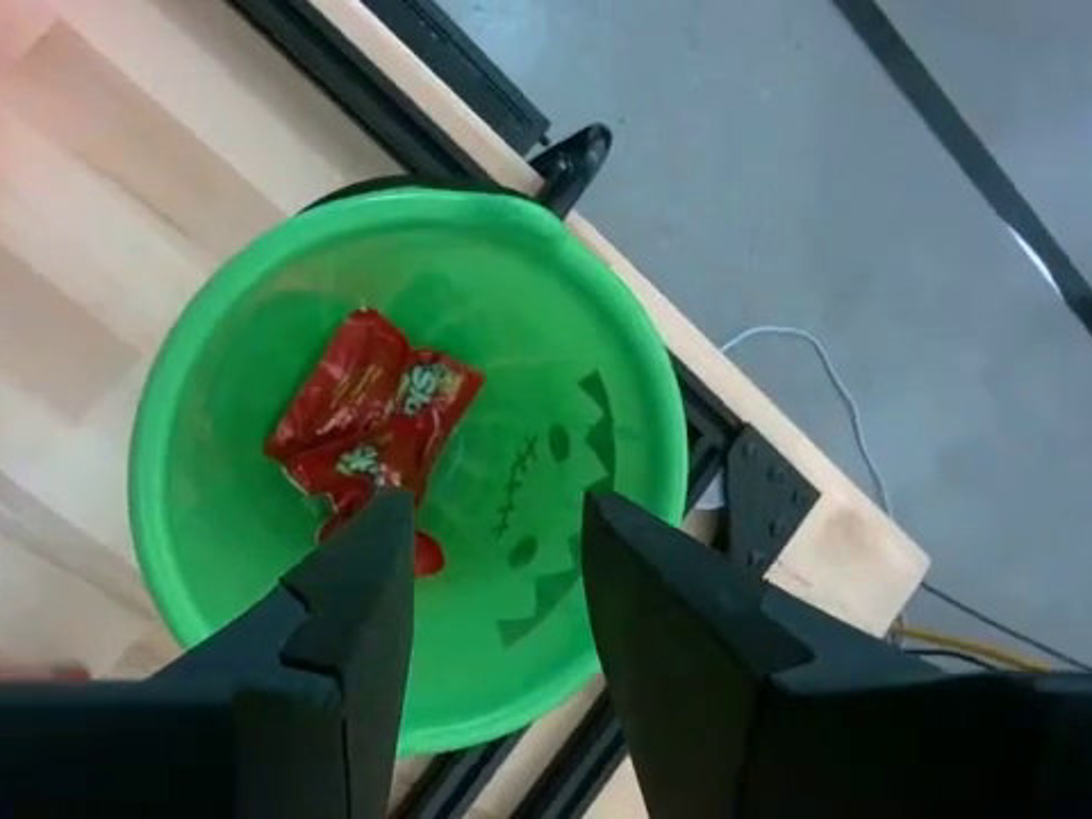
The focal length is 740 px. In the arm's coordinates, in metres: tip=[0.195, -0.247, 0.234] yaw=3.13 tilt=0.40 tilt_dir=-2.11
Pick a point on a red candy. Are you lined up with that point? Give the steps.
Red candy: pixel (371, 422)
Spot straight below the gripper: (366, 438)
Gap right in the image ≈ 0.004 m
Gap up in the image ≈ 0.007 m
Image right, in the arm's axes = (cos(yaw), sin(yaw)) = (cos(3.13), sin(3.13)) = (-1.000, 0.012)
Image up, in the arm's axes = (-sin(yaw), cos(yaw)) = (-0.012, -1.000)
Move = gap right · image right + gap up · image up = 0.004 · (-1.000, 0.012) + 0.007 · (-0.012, -1.000) = (-0.004, -0.007) m
Goal = tip + move = (0.195, -0.247) + (-0.004, -0.007) = (0.191, -0.254) m
Length of the move = √((-0.004)² + (-0.007)²) = 0.008 m
Lined up (within 0.02 m)? 0.008 < 0.02, so yes
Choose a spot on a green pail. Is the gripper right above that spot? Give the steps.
Green pail: pixel (497, 342)
Spot straight below the gripper: (366, 438)
Gap right in the image ≈ 0.052 m
Gap up in the image ≈ 0.042 m
Image right, in the arm's axes = (cos(yaw), sin(yaw)) = (cos(3.13), sin(3.13)) = (-1.000, 0.012)
Image up, in the arm's axes = (-sin(yaw), cos(yaw)) = (-0.012, -1.000)
Move = gap right · image right + gap up · image up = 0.052 · (-1.000, 0.012) + 0.042 · (-0.012, -1.000) = (-0.053, -0.041) m
Goal = tip + move = (0.195, -0.247) + (-0.053, -0.041) = (0.142, -0.288) m
Length of the move = √((-0.053)² + (-0.041)²) = 0.067 m
Lined up (within 0.02 m)? 0.067 ≥ 0.02, so no
